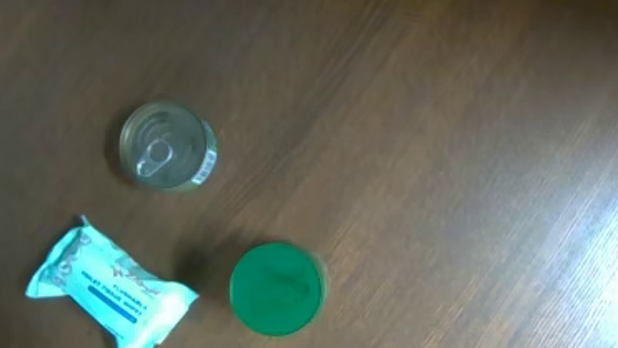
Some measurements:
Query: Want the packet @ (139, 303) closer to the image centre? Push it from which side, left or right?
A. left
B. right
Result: A. left
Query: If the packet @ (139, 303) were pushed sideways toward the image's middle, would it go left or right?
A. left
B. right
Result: B. right
